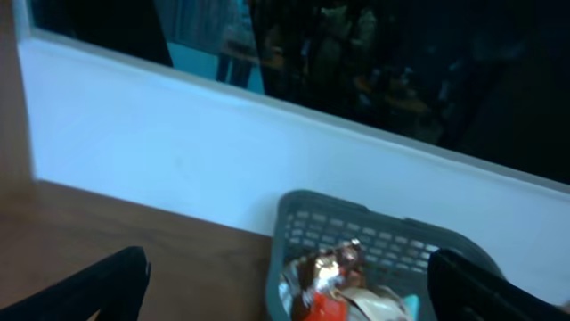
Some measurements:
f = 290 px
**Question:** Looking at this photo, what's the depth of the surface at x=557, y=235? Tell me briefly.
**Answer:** It's roughly 81.3 centimeters from the lens.

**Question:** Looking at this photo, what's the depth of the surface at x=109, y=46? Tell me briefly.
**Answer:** It's roughly 62.5 centimeters from the lens.

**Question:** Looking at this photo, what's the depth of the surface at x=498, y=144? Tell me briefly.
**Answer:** It's roughly 70.0 centimeters from the lens.

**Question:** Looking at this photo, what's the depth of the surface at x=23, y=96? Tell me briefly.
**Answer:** It's roughly 65.1 centimeters from the lens.

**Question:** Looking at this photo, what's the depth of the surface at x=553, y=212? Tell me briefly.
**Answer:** It's roughly 77.1 centimeters from the lens.

